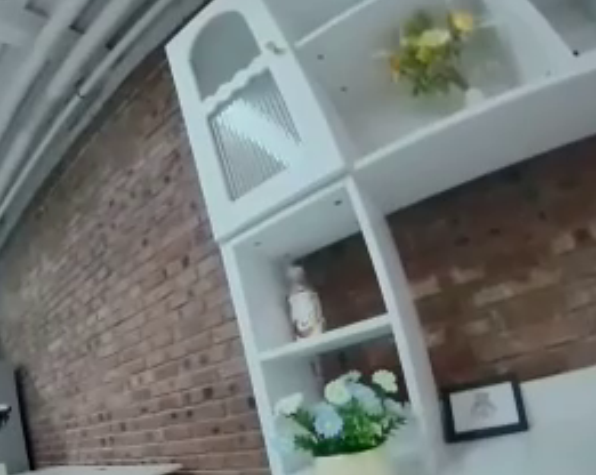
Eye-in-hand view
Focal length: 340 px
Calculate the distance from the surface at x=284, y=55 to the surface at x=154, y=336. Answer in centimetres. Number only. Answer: 100.3
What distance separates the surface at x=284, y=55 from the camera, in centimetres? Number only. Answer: 73.8
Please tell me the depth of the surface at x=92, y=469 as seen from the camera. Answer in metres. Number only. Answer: 1.105
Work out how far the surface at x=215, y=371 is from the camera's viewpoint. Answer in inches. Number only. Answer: 40.4
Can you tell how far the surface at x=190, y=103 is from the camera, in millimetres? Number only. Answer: 849
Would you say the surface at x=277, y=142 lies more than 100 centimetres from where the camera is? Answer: no
